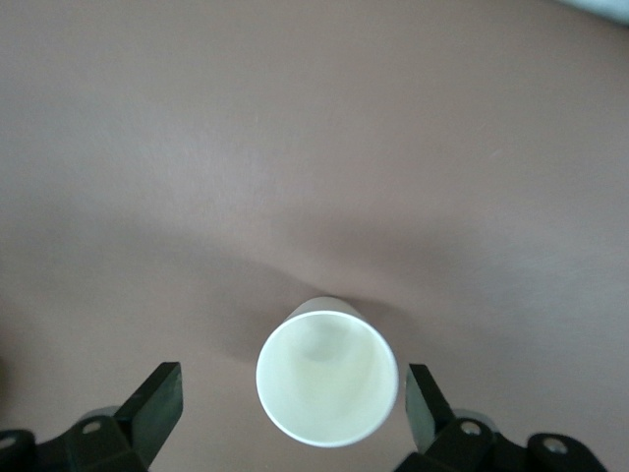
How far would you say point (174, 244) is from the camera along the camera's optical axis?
280 millimetres

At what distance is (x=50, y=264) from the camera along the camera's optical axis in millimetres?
283

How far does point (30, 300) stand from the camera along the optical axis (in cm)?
28.5

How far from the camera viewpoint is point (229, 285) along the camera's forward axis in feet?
0.93

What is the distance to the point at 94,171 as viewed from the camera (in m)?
0.28

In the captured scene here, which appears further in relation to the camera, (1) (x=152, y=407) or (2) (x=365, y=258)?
(2) (x=365, y=258)

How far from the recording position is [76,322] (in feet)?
0.94

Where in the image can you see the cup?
(328,374)

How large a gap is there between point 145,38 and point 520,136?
0.28 meters

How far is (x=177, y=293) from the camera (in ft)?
0.93

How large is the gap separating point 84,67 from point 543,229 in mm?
352

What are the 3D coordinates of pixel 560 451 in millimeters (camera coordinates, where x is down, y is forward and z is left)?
(52, 92, -59)

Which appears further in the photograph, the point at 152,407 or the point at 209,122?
the point at 209,122

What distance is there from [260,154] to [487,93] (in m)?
0.17

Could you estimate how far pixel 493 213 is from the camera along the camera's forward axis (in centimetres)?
27.5

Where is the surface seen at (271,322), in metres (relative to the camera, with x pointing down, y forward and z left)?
(0.061, 0.284, 0.034)

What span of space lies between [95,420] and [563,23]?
0.35m
